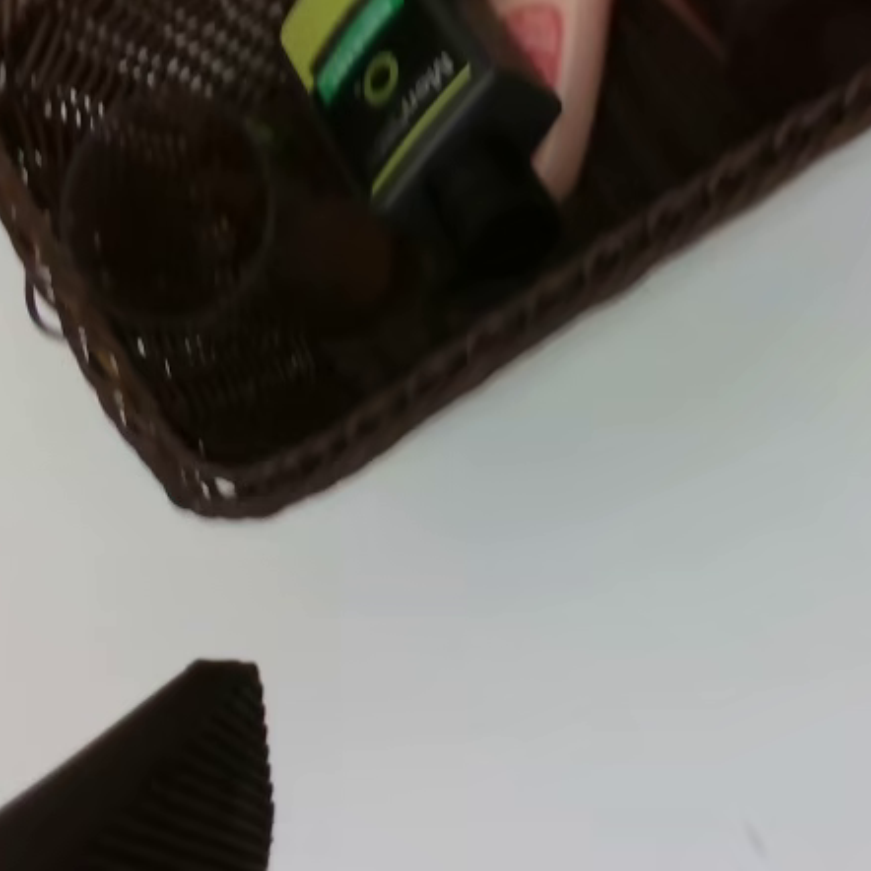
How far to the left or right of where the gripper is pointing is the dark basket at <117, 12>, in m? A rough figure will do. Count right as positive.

-0.16

